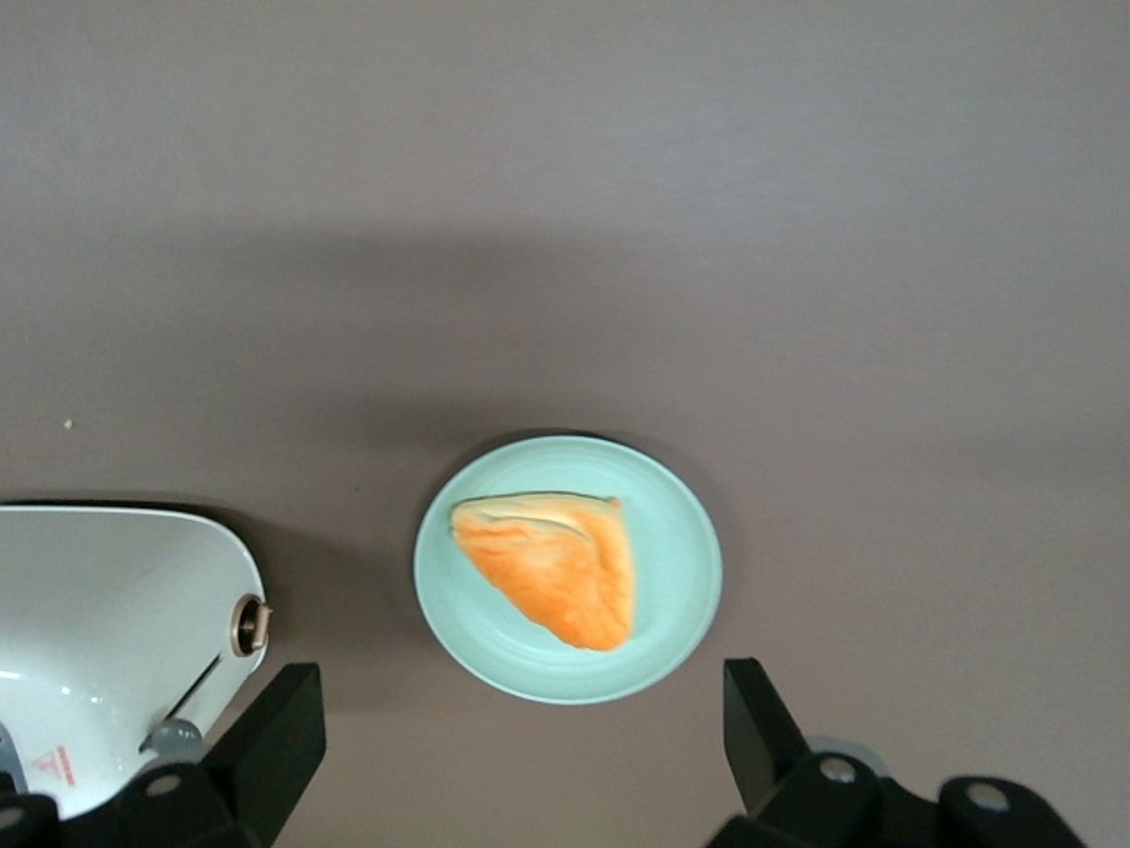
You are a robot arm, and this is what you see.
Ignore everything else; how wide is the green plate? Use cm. Approx. 20.3 cm.
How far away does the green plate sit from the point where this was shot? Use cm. Approx. 48.1 cm.
